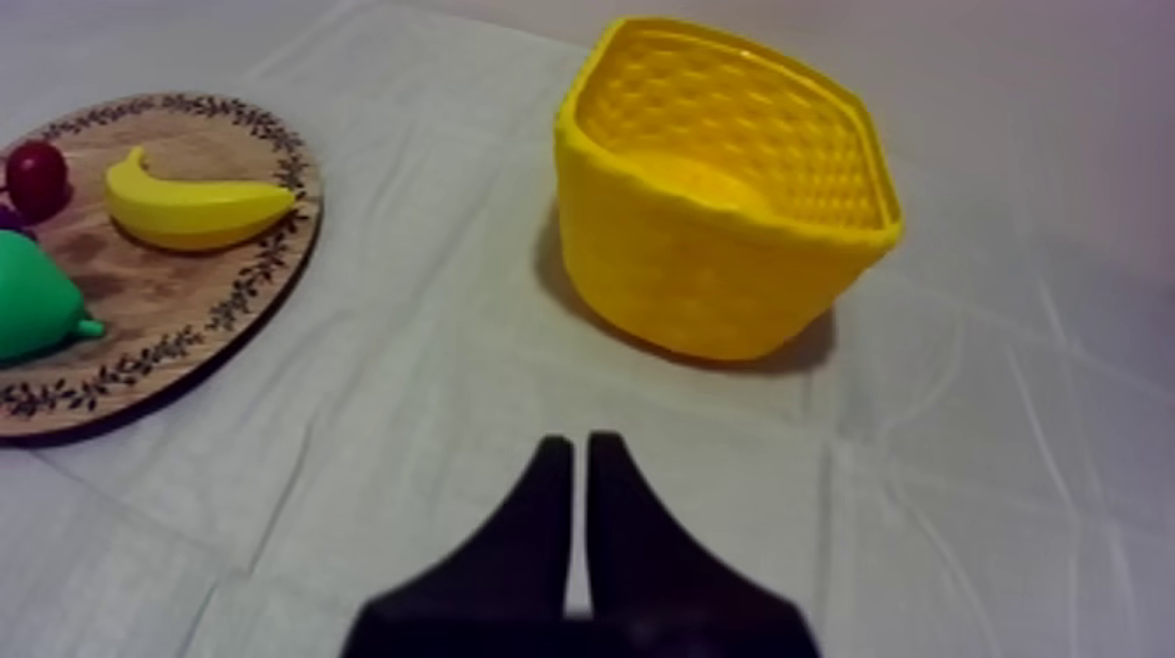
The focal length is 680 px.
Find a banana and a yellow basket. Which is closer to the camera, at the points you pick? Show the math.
Banana: pixel (201, 216), depth: about 31.0 cm
Yellow basket: pixel (731, 216), depth: about 27.7 cm
Depths: 27.7 < 31.0
Closer to the camera: yellow basket
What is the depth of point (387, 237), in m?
0.374
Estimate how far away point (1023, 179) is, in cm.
58.5
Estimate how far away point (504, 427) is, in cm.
30.8
